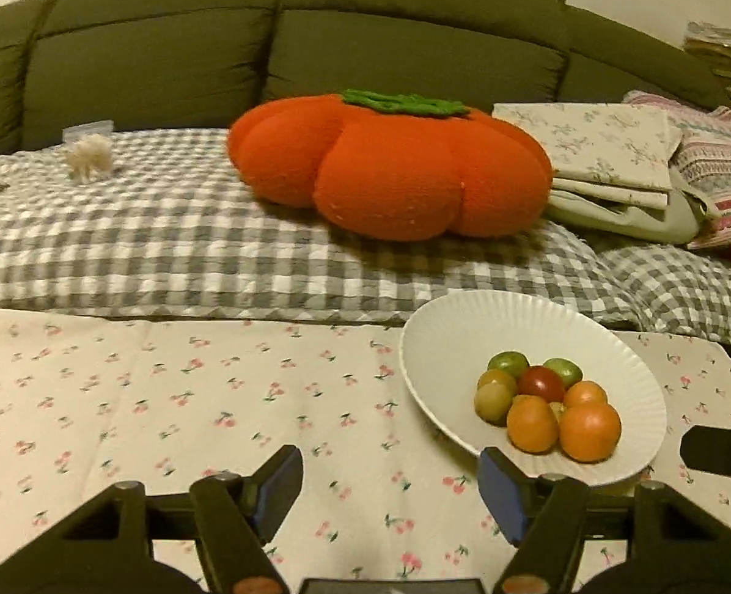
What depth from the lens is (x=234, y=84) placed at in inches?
31.25

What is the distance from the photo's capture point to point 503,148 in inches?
16.48

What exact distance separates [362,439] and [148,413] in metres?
0.155

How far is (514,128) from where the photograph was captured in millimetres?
496

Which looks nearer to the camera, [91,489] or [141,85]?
[91,489]

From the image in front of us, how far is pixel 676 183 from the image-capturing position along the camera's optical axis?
1.825 ft

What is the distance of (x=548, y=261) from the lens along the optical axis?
0.459m

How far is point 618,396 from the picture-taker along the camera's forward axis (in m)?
0.319

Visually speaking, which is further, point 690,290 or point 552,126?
point 552,126

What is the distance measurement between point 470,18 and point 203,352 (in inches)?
31.97

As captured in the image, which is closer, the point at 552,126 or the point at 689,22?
the point at 552,126

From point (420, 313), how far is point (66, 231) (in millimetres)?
354

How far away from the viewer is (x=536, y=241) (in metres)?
0.488

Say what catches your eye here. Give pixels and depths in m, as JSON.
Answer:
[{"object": "table", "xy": [153, 390], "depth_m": 0.311}, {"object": "sofa", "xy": [153, 42], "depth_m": 0.746}]

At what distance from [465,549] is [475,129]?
0.381m

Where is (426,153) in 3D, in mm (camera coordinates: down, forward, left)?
(-127, 387, -52)

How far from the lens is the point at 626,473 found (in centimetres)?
23.2

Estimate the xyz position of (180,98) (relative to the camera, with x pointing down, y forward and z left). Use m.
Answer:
(-0.394, 0.778, 0.360)
